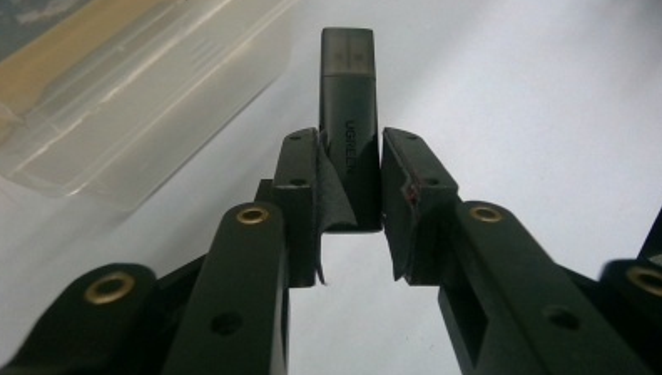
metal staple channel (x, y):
Not found.
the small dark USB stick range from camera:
9.8 cm.
